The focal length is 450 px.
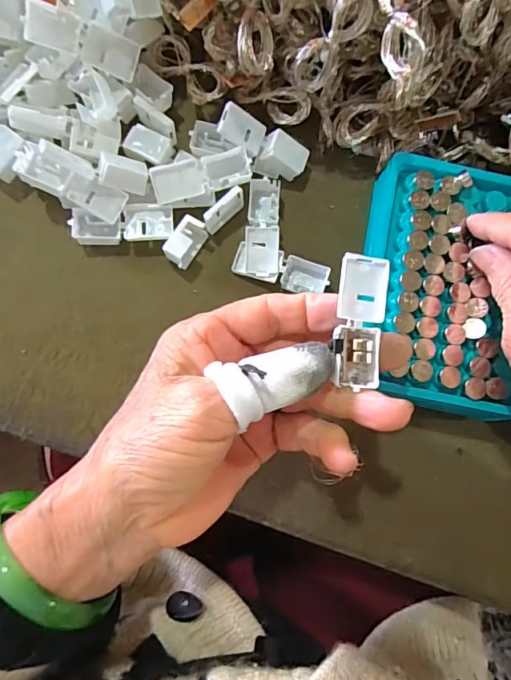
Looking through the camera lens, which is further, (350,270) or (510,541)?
(510,541)

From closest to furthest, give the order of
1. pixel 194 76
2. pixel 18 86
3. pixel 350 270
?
pixel 350 270, pixel 18 86, pixel 194 76

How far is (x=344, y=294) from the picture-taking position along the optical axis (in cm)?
19.0

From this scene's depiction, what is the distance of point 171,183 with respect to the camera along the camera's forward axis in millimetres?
250

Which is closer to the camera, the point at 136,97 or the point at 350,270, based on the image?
the point at 350,270

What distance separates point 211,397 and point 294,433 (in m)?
0.057

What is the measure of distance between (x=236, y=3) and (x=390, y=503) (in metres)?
0.279

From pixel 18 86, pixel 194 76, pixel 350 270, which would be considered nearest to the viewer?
pixel 350 270

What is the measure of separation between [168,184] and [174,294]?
0.061m

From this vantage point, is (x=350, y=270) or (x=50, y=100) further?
(x=50, y=100)

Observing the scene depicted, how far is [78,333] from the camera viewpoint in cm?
25.4

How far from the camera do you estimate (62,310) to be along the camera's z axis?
25.5 cm

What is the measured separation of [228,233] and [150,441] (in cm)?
14.5

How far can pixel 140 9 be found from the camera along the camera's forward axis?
0.231 meters

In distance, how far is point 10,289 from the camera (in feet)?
0.831

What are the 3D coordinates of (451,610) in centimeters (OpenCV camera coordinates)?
(14.4, 19.9, 32.9)

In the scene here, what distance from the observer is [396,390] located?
235mm

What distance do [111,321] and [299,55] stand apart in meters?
0.172

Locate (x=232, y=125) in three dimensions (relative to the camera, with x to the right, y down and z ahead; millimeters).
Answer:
(-13, -120, 250)

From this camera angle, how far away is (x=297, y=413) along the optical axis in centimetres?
21.1

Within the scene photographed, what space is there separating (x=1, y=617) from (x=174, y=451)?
0.102 meters

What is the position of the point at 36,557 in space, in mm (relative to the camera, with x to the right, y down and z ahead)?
(-90, 89, 184)

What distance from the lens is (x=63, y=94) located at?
250 mm
